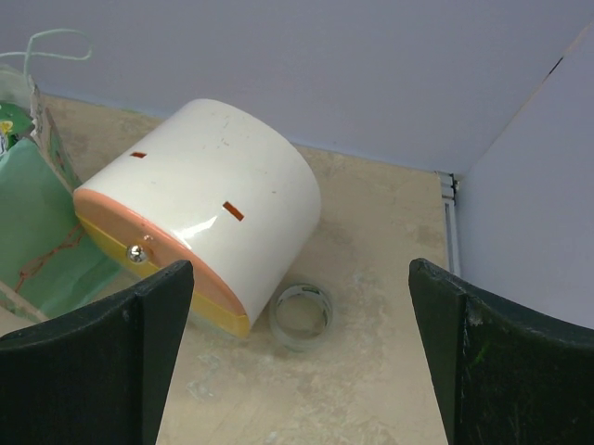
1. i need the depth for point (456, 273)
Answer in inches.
25.2 inches.
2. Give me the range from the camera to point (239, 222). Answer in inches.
13.4 inches.
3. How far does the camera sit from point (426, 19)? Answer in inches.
19.9 inches.
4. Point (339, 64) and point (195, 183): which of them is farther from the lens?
Point (339, 64).
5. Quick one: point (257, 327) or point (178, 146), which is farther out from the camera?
Point (257, 327).
